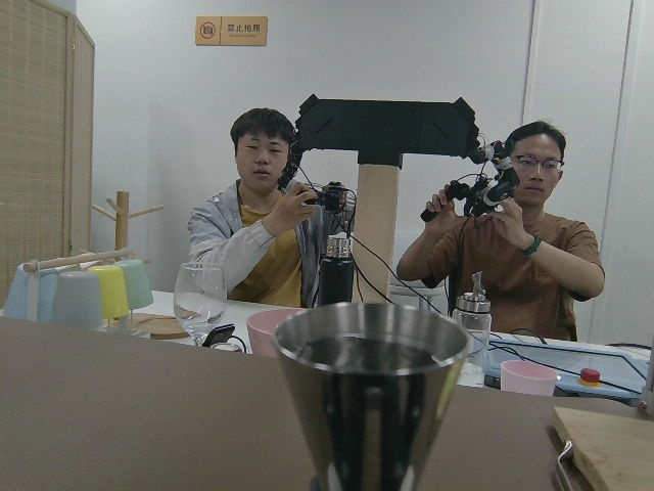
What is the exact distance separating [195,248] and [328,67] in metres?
1.424

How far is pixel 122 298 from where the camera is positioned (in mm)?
813

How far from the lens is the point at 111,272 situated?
79.4cm

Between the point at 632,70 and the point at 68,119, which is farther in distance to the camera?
the point at 632,70

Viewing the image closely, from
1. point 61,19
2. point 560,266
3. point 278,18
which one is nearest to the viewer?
point 560,266

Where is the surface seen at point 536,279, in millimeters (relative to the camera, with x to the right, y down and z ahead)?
(638, 96, 1449)

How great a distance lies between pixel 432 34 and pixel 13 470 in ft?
7.966

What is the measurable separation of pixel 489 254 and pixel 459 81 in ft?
3.811

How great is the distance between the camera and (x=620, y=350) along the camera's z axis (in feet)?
3.583

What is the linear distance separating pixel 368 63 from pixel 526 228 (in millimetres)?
1282

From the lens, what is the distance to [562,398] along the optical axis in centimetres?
51.7

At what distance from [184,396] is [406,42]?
2.264 meters

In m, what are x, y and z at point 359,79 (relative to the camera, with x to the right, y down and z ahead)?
(0.159, -0.851, 2.395)

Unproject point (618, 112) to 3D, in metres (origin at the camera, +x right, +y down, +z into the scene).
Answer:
(1.340, -0.627, 2.179)

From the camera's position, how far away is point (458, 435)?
42.4 cm

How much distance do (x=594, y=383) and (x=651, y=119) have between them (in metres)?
1.905

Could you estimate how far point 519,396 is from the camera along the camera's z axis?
52.1 cm

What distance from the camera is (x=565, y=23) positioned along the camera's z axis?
218.9 centimetres

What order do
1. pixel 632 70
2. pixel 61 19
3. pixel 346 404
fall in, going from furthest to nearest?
pixel 632 70 → pixel 61 19 → pixel 346 404

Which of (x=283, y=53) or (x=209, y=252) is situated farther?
(x=283, y=53)

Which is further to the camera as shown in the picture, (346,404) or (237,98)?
(237,98)

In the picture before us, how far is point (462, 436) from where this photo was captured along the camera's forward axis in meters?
0.423

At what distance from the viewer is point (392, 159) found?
1.131 m
